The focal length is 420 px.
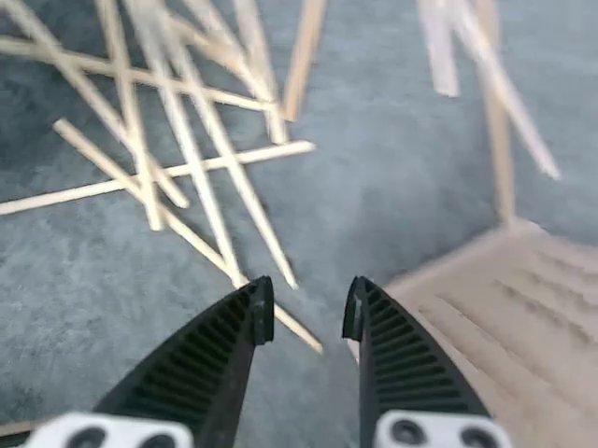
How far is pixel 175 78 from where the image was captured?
0.243m

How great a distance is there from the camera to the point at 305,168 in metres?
0.270

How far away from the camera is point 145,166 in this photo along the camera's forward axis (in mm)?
241

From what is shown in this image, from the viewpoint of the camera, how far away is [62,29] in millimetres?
224

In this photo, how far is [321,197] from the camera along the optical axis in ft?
0.900

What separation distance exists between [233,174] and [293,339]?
0.122m

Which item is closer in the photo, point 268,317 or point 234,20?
point 268,317

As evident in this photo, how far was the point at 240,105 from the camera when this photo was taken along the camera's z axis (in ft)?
0.837

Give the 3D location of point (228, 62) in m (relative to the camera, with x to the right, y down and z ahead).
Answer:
(-0.039, -0.094, 0.252)

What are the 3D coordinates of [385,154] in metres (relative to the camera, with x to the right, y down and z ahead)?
(0.060, -0.043, 0.279)

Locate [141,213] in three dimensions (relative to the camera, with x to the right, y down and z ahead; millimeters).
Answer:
(-88, -4, 245)

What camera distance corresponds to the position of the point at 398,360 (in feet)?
0.317

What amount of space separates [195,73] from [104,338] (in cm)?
16.5

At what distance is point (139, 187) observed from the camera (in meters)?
0.242

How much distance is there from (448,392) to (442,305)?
6.91 inches

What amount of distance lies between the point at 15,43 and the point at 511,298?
0.986 feet

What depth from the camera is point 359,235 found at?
284 mm

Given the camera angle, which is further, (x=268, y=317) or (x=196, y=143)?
(x=196, y=143)

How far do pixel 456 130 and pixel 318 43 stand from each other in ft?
0.356

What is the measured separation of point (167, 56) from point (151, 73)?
1.3cm

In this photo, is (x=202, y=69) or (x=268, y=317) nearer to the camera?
(x=268, y=317)
